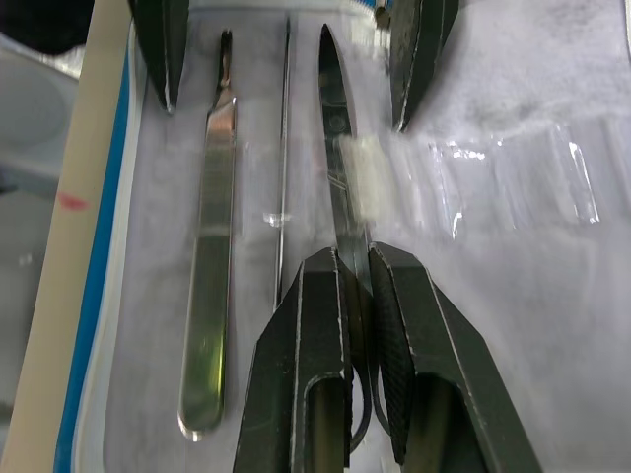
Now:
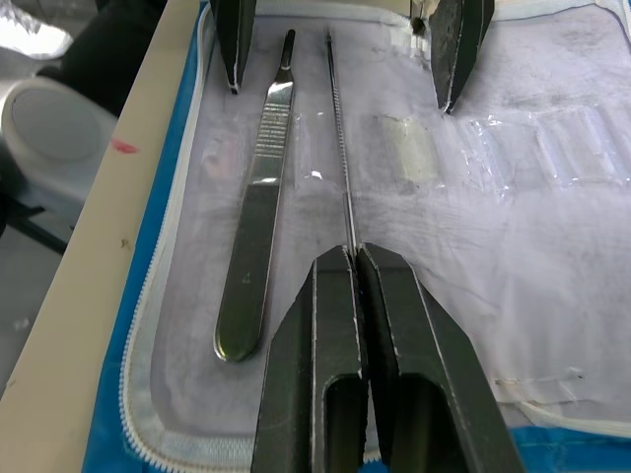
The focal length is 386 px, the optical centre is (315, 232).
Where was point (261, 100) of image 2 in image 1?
[204, 125]
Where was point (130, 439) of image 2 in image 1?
out of view
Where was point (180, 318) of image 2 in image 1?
[129, 394]
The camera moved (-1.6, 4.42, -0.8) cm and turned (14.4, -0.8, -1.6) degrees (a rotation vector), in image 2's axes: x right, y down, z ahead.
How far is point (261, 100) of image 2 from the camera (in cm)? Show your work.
In image 1: (204, 125)
Lens distortion: small
Corrected for the turn = (204, 125) rotated by (-14.4, 0.8, 1.6) degrees = (215, 222)
Shift in y = 222 - 100 = 122 px
Pixels from centre = 222 - 232 = -10 px
Depth = (focal length * move down - pixels from centre * move ahead) / shift = (386 * 4.42 - (-10) * (-0.8)) / 122 = (1706.12 - 8) / 122 = 1698.12 / 122 = 13.9 cm
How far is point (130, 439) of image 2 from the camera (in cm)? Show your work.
In image 1: out of view, so can't triangulate
Estimated depth ≈ 8.2 cm
